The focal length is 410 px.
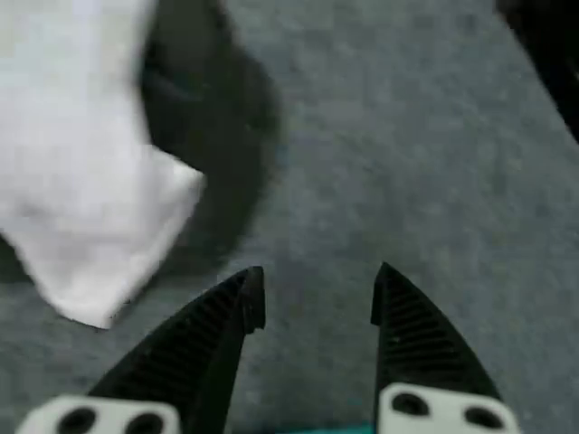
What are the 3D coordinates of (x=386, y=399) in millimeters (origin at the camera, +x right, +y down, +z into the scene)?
(19, 34, 74)

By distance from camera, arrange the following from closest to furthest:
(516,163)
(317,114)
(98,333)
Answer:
1. (98,333)
2. (317,114)
3. (516,163)

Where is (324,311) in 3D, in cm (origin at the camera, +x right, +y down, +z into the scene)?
(2.2, 4.8, 19.5)

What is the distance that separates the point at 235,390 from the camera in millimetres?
183

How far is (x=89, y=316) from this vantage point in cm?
16.4

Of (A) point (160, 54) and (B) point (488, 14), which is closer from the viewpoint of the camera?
(A) point (160, 54)

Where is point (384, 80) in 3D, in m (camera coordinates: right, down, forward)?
(0.054, -0.067, 0.210)

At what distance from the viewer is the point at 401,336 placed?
9.5cm

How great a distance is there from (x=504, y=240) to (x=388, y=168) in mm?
82

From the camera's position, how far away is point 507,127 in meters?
0.233

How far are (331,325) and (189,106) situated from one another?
12.0cm

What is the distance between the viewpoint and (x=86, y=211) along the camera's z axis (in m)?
0.153

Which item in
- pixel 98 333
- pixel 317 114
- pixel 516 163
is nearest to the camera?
pixel 98 333

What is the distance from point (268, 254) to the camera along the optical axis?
0.615 ft

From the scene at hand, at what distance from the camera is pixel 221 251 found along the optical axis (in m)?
0.183

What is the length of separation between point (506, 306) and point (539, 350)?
0.038 metres

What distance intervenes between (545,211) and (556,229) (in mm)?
14

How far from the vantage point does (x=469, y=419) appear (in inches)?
2.86

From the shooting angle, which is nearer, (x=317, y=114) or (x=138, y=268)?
(x=138, y=268)

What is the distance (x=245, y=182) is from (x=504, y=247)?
0.495ft

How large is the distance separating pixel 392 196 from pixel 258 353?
0.328 ft

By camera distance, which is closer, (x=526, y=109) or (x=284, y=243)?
(x=284, y=243)

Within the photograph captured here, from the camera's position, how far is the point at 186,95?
0.593ft
